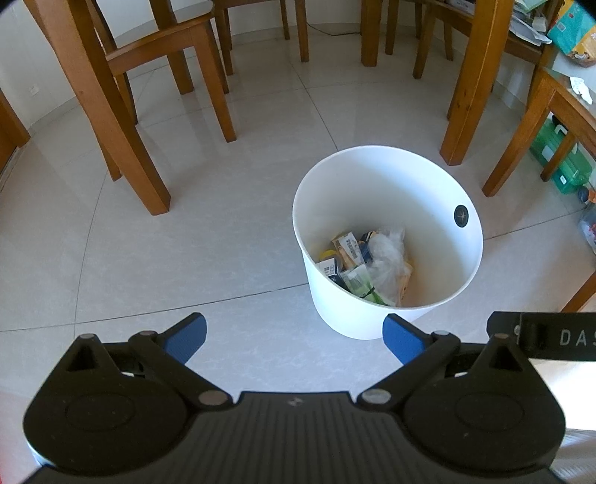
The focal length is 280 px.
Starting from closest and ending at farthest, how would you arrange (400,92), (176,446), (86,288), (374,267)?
1. (176,446)
2. (374,267)
3. (86,288)
4. (400,92)

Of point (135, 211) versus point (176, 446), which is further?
point (135, 211)

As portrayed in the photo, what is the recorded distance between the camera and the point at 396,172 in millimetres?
405

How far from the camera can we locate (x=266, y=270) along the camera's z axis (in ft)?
1.98

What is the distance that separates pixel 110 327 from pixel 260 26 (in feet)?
5.90

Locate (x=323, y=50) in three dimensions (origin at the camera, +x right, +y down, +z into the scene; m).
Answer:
(0.155, -1.064, 1.243)

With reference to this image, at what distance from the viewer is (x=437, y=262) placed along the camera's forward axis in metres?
0.40

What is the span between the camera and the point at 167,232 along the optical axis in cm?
66.8

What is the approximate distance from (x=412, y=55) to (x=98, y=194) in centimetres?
171.3

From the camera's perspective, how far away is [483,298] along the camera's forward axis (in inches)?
20.96

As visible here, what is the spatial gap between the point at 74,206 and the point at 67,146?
54.6 cm

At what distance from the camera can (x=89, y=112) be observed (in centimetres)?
37.5

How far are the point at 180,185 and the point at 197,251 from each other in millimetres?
247

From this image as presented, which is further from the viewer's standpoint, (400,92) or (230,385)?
(400,92)

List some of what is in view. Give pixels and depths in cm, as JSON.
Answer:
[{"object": "white round bin", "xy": [376, 178], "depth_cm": 42.2}]

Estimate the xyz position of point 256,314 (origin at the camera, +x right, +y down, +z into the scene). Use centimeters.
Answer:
(-7.8, 14.2, 55.3)

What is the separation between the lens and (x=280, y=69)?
1117 millimetres

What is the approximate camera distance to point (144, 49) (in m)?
0.48
